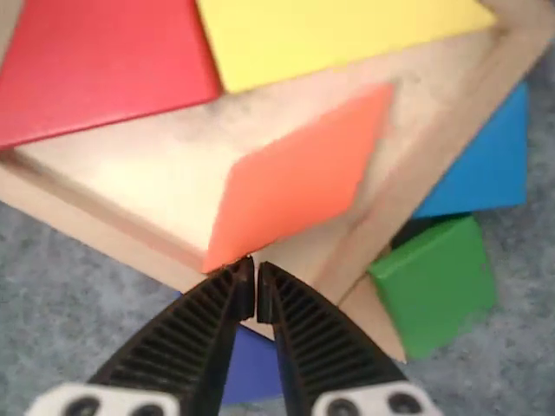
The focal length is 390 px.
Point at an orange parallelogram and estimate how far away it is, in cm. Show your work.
Pixel: (299, 178)
Endpoints: (277, 141), (320, 221)
Size in pixels = √((320 − 277)² + (221 − 141)²) = 91 px
Physical size ≈ 2.7 cm
Depth = focal length × physical size / size in pixels = 390 × 2.7 / 91 = 11.6 cm
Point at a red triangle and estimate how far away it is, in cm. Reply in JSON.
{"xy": [105, 61], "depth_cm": 10.0}
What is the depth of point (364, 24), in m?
0.101
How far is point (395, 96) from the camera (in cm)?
11.0
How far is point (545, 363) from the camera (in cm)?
15.0
